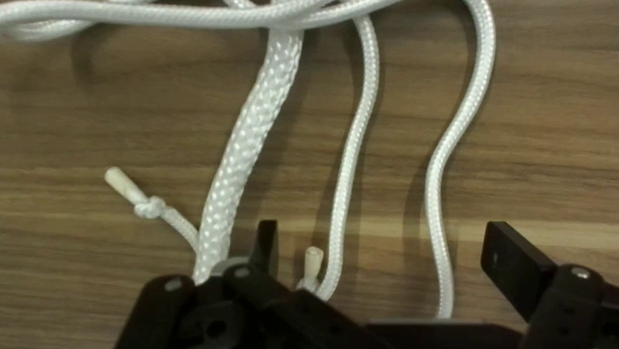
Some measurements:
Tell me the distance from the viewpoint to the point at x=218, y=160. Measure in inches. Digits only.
6.8

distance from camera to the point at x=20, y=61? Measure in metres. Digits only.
0.163

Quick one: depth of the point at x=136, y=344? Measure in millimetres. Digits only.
85

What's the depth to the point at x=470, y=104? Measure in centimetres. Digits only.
15.9

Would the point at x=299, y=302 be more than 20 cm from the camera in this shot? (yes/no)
no

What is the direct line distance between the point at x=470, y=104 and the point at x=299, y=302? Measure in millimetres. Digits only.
112

